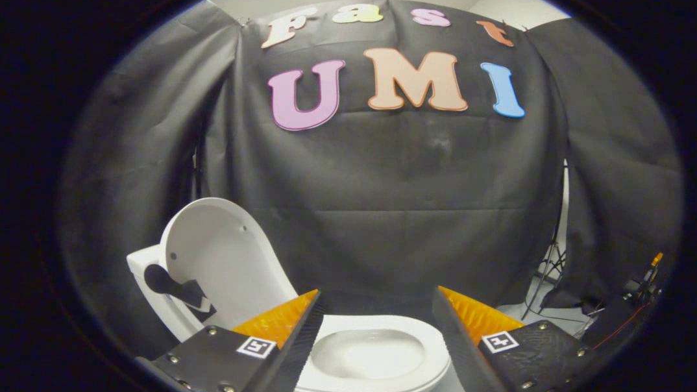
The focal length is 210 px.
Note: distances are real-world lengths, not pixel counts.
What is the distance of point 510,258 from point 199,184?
1.293 metres

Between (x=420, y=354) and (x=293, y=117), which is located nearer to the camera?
(x=420, y=354)

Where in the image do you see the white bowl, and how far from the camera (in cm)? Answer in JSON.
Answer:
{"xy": [368, 354], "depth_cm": 40.6}

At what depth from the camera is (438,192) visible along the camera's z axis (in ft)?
2.171

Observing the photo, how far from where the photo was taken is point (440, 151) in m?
0.653

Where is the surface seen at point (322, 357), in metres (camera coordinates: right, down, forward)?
(-0.089, 0.474, 0.397)

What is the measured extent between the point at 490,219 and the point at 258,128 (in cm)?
96.1

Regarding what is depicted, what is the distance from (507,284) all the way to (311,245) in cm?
86.3

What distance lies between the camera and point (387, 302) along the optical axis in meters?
0.728

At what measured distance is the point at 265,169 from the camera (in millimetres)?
769

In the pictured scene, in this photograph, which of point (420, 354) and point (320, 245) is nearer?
point (420, 354)

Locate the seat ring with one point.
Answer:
(435, 354)

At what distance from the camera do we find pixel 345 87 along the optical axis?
663mm

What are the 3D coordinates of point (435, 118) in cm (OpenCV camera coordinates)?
(28.4, -31.2, 64.2)

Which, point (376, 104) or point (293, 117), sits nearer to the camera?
point (376, 104)

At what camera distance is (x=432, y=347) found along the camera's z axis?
0.318 metres

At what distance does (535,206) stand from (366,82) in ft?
2.746

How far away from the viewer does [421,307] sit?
27.59 inches

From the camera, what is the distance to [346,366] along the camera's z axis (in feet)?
1.235
